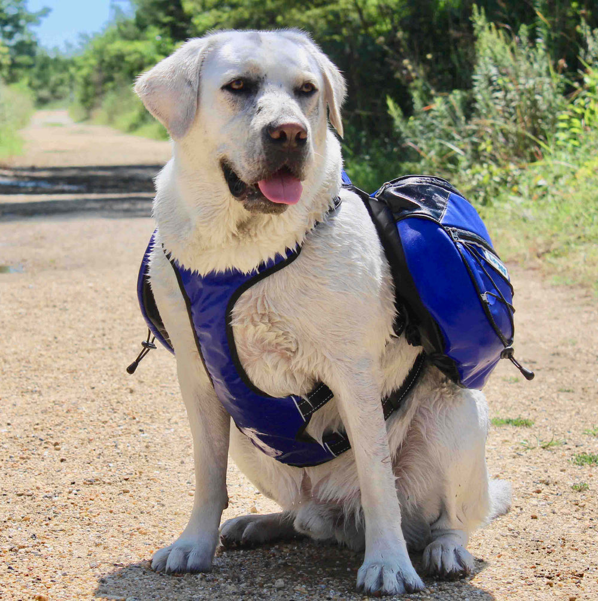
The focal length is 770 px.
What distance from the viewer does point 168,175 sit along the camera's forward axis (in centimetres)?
277

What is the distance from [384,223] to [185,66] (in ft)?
2.90

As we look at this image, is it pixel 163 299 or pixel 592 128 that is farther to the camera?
pixel 592 128

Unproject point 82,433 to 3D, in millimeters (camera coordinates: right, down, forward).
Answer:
(-1128, 694, 3992)

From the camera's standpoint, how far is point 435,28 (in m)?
11.2

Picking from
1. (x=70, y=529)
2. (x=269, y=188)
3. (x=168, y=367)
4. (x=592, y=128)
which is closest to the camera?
(x=269, y=188)

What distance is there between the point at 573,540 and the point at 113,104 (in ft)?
164

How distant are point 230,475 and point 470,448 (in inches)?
58.2

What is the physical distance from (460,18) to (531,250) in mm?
4970

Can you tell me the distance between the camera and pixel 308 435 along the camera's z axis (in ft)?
8.95

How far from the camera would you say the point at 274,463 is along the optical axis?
2.93m

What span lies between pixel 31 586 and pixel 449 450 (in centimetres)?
149

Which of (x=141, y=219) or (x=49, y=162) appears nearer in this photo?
(x=141, y=219)

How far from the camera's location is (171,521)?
319 cm

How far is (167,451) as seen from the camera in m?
3.87

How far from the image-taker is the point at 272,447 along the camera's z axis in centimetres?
278

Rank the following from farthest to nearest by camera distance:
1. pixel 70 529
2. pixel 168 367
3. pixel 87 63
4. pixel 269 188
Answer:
pixel 87 63 > pixel 168 367 > pixel 70 529 > pixel 269 188

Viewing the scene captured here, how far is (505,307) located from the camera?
273cm

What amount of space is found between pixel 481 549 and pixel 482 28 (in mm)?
8919

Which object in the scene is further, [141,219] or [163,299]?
[141,219]

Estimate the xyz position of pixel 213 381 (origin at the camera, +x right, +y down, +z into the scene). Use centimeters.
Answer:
(-29, 28, 265)

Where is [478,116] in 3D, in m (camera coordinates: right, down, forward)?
(2.25, -2.31, 9.60)

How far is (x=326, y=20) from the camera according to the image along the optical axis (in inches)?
524
